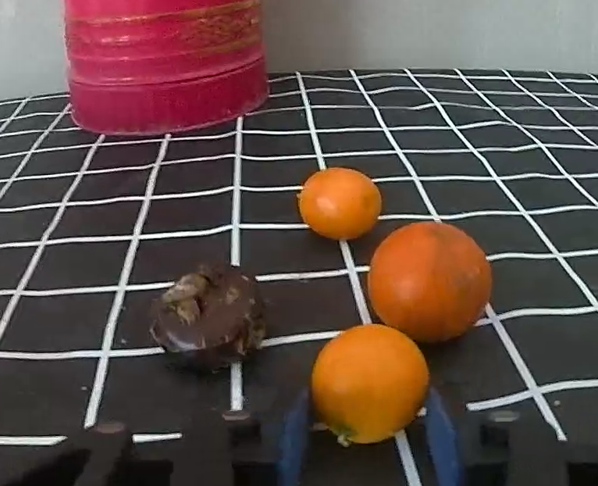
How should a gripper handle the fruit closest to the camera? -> Close on it gently from both sides so that its skin isn't bruised and it doesn't roll away.
Which is nearer in depth, the surface at (357, 386) or the larger orange at (430, 282)? -> The surface at (357, 386) is closest.
distance camera the surface at (402, 302) -> Its depth is about 17.4 centimeters.
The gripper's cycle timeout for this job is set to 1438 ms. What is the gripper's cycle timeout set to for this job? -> The cycle timeout is set to 1438 ms.
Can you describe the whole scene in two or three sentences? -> Several round orange fruits and a dark brown, shiny round object sit on a black surface with a white grid pattern. A bright pink container with gold-coloured decoration stands at the back near a pale wall. Parts of a dark gripper with blue tips show at the bottom edge.
Which sits further from the lens, the surface at (73, 301) or the surface at (272, 167)? -> It's the surface at (272, 167).
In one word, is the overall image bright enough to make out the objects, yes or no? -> Yes
